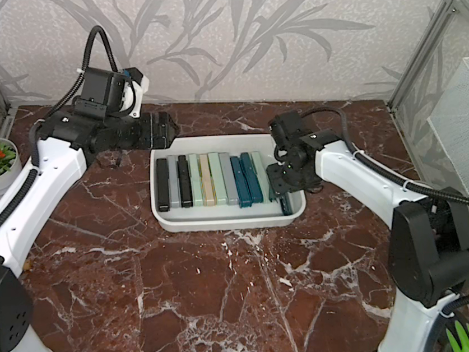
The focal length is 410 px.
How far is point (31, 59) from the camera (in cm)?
114.5
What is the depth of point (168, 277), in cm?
90.0
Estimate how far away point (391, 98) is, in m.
1.251
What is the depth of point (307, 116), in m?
0.863
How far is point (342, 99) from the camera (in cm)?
126.8
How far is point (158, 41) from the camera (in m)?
1.110
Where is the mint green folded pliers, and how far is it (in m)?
(196, 191), 0.999 m
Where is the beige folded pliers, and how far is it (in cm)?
(209, 197), 99.1 cm
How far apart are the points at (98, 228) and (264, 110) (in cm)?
58.7
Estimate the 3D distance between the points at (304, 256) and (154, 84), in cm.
62.8
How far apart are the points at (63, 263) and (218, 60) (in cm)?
66.5
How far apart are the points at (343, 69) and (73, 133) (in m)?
0.897
